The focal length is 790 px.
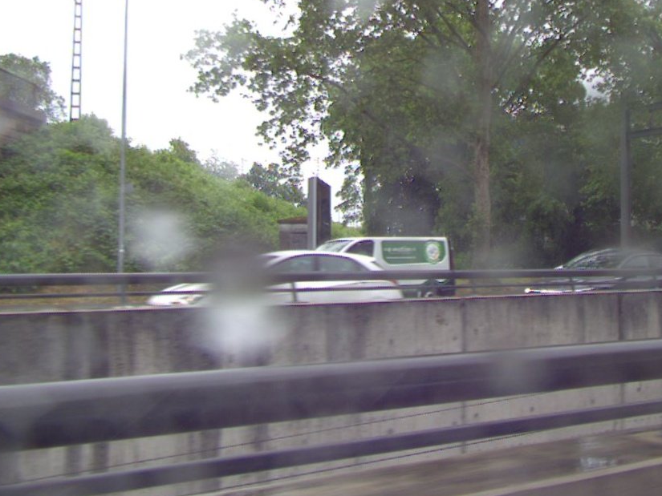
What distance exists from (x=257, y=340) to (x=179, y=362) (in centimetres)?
109

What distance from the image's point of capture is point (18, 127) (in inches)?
1111

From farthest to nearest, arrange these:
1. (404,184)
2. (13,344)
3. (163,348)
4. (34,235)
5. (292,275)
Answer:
1. (404,184)
2. (34,235)
3. (292,275)
4. (163,348)
5. (13,344)

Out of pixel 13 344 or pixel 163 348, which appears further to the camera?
pixel 163 348

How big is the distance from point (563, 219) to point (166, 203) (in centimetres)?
3365

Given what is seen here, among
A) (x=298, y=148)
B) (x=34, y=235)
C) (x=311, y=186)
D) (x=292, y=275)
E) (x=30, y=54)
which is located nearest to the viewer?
(x=292, y=275)

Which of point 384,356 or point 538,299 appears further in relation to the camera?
point 538,299

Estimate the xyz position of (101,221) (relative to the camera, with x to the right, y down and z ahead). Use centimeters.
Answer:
(-701, -77, 2425)

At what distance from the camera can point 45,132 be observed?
28914 mm

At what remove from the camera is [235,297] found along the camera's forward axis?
11562mm

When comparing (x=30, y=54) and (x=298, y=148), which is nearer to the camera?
(x=298, y=148)

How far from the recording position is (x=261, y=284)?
1103cm

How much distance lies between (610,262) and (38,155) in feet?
66.1

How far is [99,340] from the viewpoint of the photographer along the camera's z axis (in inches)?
373

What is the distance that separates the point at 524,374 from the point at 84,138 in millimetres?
21648

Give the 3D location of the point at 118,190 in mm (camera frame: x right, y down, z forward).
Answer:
(-6100, -1599, 22699)

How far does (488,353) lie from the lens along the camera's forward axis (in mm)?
12456

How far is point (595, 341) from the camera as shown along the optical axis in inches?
539

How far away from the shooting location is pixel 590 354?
13.6 meters

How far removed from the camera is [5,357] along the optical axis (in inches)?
353

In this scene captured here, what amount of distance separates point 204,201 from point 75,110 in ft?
20.0

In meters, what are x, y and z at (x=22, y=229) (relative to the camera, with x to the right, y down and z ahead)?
(-8.58, -0.50, 22.14)

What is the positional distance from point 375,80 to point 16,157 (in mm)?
12620
